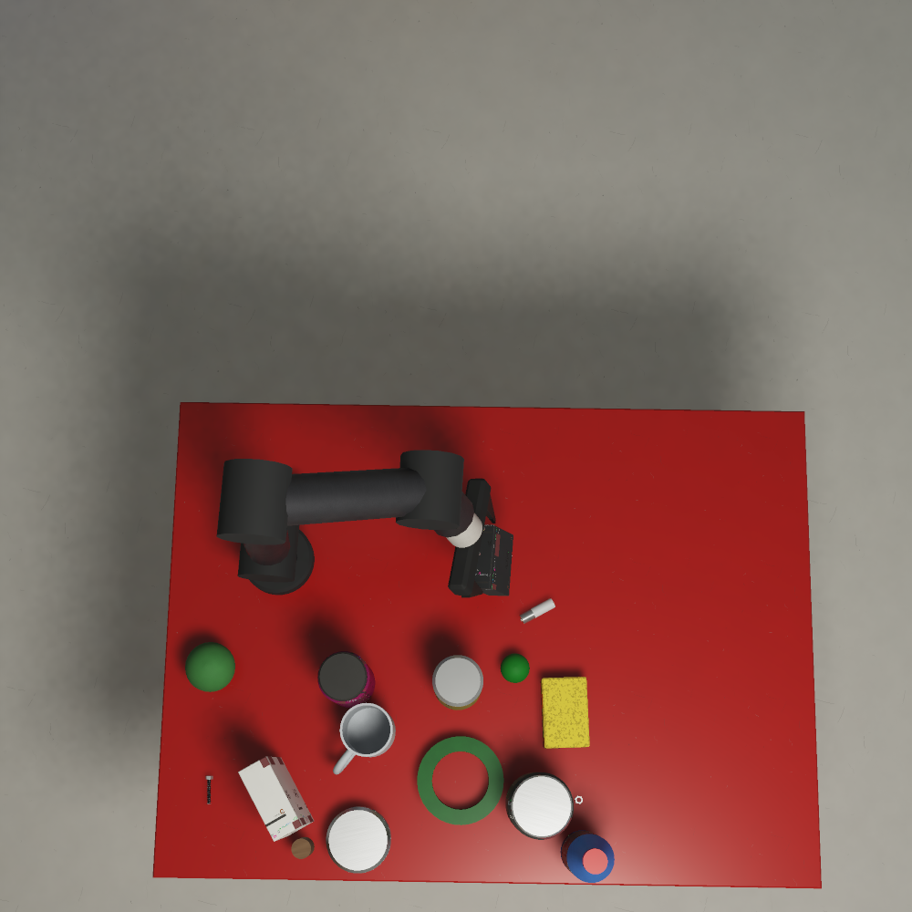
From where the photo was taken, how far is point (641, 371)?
2859 millimetres

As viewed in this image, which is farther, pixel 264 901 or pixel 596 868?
pixel 264 901

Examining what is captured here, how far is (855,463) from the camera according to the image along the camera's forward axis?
9.251ft

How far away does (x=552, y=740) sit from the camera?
1.931m

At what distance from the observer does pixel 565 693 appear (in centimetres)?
194.4

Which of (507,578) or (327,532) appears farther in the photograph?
(327,532)

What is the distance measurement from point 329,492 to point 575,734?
1.850 feet

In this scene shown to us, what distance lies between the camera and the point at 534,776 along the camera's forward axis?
1833 millimetres

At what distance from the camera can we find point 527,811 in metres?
1.823

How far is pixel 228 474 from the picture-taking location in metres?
1.547

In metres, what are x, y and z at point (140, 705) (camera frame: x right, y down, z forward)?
(-0.593, 0.469, 2.723)

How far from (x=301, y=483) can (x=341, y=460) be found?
0.474 meters

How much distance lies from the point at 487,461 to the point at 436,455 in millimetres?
387

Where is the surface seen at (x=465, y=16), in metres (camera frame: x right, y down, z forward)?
(0.020, -0.916, 3.021)

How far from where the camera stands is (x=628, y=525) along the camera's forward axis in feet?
6.650

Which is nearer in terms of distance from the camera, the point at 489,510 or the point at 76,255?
the point at 489,510

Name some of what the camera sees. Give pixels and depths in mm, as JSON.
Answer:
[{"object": "ball", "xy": [210, 667], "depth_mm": 1920}, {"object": "jar", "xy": [346, 678], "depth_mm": 1831}]

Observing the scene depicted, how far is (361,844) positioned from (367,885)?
2.632 feet
